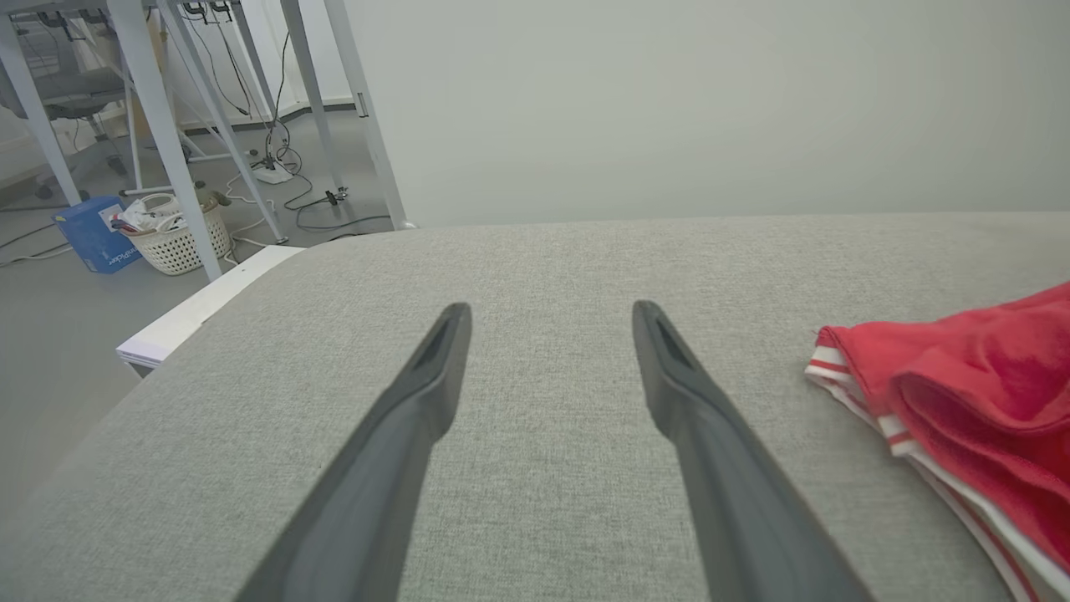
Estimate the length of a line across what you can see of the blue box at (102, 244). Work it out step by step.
True size ≈ 23.6 cm
Edges: (83, 201), (115, 272)
Size in pixels = √((115 - 83)² + (272 - 201)²) = 78 px
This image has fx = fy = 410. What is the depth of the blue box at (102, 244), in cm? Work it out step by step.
Distance from the camera = focal length × true size / size in pixels = 410 × 23.6 / 78 = 124.1 cm
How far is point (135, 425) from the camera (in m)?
0.252
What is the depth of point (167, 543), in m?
0.182
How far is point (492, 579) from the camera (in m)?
0.161
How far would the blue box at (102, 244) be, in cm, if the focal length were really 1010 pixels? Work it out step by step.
Distance from the camera = focal length × true size / size in pixels = 1010 × 23.6 / 78 = 305.6 cm
